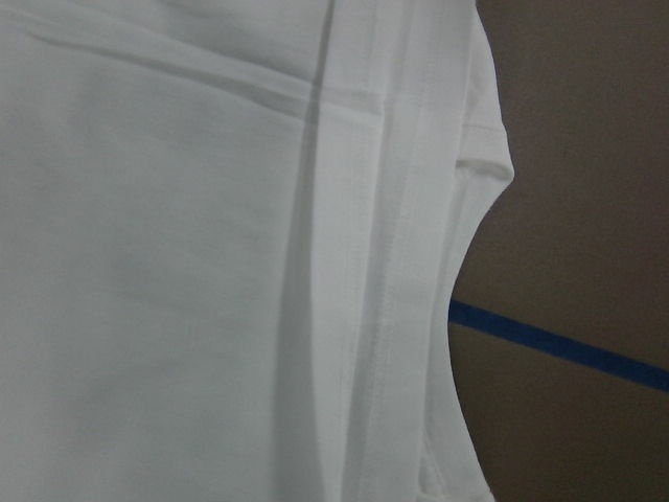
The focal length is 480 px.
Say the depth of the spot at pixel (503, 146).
About 24.1 centimetres.
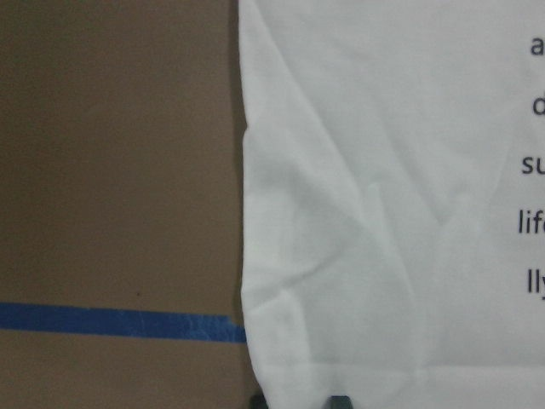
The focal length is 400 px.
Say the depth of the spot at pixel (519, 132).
About 14.9 centimetres.
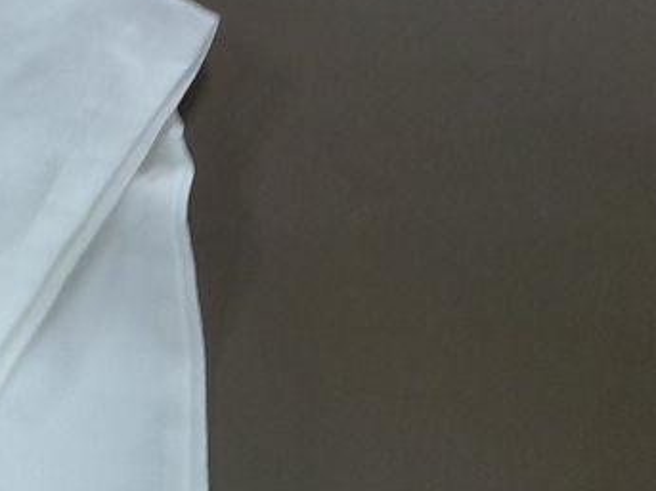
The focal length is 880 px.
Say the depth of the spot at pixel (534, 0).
About 25.3 centimetres.
